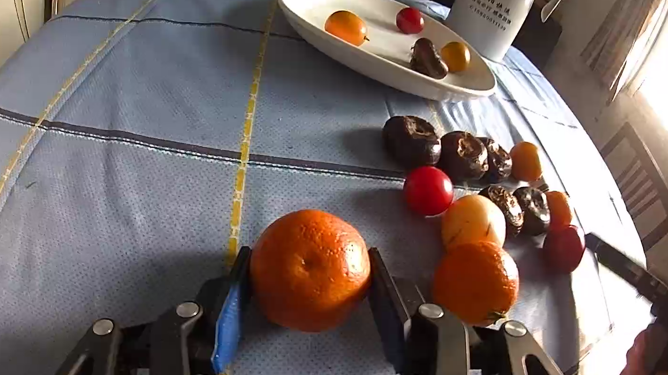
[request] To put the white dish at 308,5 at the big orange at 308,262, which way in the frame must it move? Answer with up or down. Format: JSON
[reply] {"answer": "down"}
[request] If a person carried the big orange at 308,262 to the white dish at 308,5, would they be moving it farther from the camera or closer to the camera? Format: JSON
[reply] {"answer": "farther"}
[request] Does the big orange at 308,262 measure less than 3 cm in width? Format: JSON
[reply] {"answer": false}
